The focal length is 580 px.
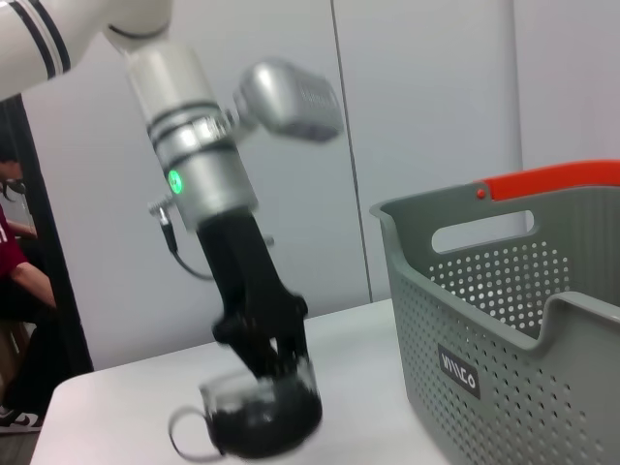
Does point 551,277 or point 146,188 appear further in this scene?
point 146,188

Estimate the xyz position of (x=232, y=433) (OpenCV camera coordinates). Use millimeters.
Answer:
(-54, 130, 388)

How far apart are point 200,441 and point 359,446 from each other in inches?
5.98

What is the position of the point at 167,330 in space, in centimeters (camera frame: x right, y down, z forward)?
(-20.0, 12.8, 79.3)

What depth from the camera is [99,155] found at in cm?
72.7

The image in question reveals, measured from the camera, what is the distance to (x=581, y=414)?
28.7cm

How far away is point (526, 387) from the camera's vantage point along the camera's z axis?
1.061 feet

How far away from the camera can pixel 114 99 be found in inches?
28.15

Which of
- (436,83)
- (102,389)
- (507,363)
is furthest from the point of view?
(436,83)

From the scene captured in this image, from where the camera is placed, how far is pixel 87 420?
61.8 cm

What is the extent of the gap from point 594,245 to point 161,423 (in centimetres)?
46.6

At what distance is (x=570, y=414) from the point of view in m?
0.294

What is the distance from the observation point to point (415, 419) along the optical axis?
0.527 m

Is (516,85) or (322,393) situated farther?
(516,85)

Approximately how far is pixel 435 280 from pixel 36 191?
1.633ft

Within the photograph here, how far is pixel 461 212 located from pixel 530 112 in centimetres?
29.9

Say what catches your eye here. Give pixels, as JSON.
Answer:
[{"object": "storage bin", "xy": [504, 320]}]

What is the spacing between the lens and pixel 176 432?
0.569 m
